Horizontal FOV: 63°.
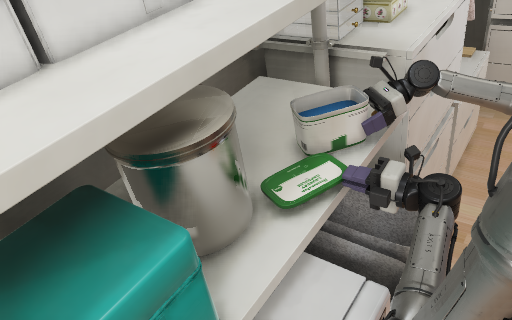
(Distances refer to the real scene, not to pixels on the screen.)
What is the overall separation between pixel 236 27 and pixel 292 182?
43.1 centimetres

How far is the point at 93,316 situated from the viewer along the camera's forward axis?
17.58 inches

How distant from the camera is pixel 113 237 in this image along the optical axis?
1.782 feet

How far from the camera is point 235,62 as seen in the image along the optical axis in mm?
1508

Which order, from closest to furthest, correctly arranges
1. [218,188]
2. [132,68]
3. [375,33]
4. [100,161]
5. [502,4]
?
[132,68]
[218,188]
[100,161]
[375,33]
[502,4]

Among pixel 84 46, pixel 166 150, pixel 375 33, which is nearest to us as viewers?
pixel 84 46

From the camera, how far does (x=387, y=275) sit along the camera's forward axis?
1105mm

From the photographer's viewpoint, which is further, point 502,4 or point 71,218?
point 502,4

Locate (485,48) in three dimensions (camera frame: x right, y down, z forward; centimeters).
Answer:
(138.4, -67.2, 249.8)

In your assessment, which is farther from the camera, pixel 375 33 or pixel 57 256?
pixel 375 33

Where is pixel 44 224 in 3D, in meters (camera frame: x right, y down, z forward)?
(-0.300, 0.091, 0.587)

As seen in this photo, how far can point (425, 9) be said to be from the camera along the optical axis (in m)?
1.40

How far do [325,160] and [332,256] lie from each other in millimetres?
405

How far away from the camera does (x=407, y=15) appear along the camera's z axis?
1375 millimetres

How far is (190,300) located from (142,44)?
0.34 meters

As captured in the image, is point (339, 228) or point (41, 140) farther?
point (339, 228)

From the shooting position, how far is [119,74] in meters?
0.43

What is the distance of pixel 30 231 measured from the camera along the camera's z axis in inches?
22.81

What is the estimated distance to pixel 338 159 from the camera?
0.96 meters

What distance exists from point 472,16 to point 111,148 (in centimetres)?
178.1

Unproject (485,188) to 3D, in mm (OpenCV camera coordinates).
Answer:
(1187, 147, 2144)

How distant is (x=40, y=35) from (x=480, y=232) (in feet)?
1.65

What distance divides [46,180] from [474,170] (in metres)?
2.37
